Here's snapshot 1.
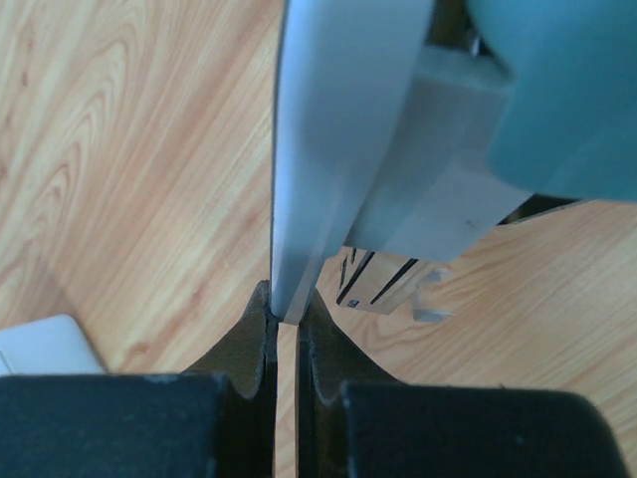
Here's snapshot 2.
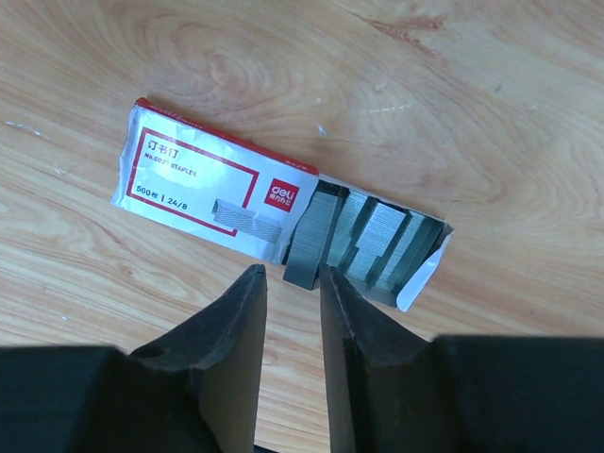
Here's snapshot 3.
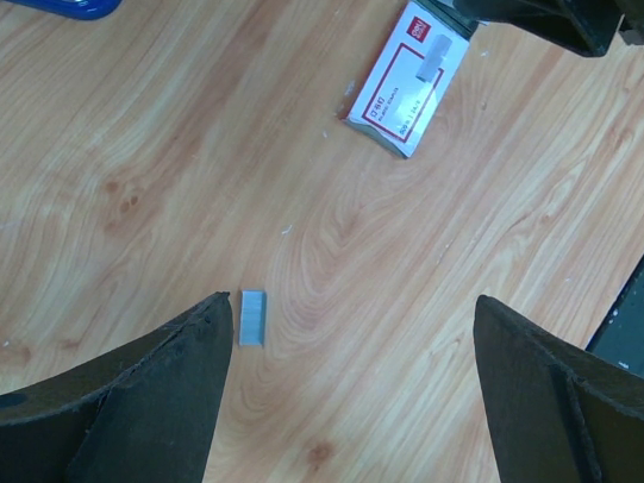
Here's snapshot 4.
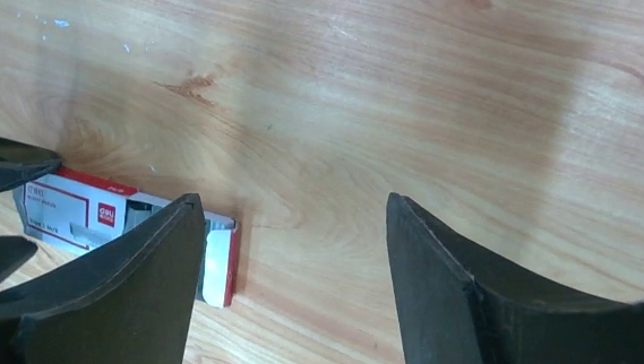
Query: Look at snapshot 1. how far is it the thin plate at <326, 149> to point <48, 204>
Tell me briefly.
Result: Straight-line distance, the thin plate at <326, 149> to point <48, 204>: 283mm.
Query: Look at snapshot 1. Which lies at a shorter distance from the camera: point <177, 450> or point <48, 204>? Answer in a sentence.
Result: Comparing point <177, 450> with point <48, 204>, the nearer to the camera is point <177, 450>.
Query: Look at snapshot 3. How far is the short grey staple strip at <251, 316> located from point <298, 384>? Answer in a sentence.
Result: Measured point to point, the short grey staple strip at <251, 316> and point <298, 384> are 47mm apart.
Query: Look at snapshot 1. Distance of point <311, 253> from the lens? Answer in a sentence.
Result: Point <311, 253> has a depth from the camera of 74mm.
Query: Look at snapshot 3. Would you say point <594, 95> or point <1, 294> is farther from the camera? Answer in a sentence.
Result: From the camera's viewpoint, the farther of point <594, 95> and point <1, 294> is point <594, 95>.
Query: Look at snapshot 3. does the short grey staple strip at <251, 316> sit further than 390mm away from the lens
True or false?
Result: False
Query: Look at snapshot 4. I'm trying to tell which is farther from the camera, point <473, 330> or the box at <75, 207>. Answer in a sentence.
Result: Seen from the camera, of point <473, 330> and the box at <75, 207> the further one is the box at <75, 207>.
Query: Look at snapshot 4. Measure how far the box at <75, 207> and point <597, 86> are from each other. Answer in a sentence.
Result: Point <597, 86> lies at a distance from the box at <75, 207> of about 213mm.
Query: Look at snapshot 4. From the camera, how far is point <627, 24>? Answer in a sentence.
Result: From where the picture was taken, point <627, 24> is about 139mm away.
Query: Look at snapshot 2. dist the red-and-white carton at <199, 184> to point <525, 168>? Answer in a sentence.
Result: The vector from the red-and-white carton at <199, 184> to point <525, 168> has a length of 120mm.
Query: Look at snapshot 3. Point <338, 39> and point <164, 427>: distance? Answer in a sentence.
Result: Measured point to point, point <338, 39> and point <164, 427> are 215mm apart.
